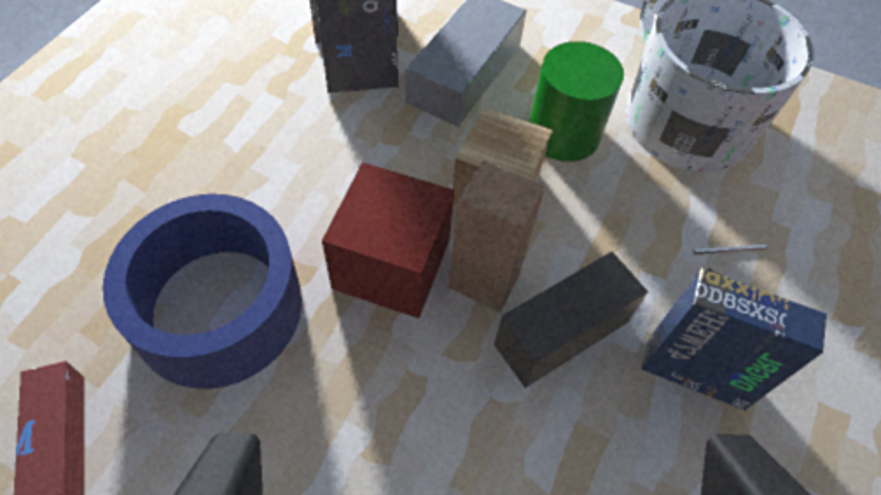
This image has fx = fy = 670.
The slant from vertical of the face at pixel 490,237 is 0 degrees.
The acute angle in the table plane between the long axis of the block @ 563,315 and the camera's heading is 53 degrees.
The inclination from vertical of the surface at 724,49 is 2 degrees.
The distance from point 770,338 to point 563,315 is 98 mm.
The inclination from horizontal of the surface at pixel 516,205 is 0 degrees.
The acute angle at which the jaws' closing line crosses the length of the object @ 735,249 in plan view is 5 degrees.
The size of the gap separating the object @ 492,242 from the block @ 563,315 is 14 mm.
